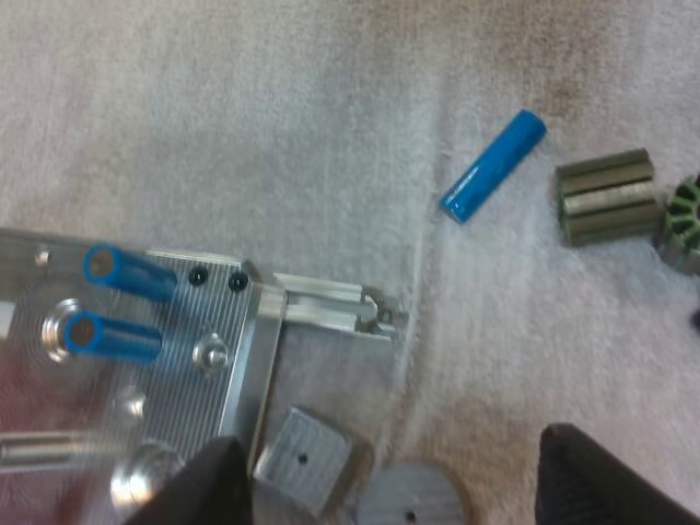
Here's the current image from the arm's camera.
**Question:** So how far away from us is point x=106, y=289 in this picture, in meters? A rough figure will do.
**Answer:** 0.34

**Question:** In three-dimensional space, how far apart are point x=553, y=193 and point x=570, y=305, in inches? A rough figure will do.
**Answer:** 2

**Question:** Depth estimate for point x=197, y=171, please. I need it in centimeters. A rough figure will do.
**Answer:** 41

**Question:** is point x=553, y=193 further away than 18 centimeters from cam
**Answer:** Yes.

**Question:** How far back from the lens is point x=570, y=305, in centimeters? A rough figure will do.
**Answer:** 33

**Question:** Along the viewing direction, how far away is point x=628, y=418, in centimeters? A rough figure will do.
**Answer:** 32

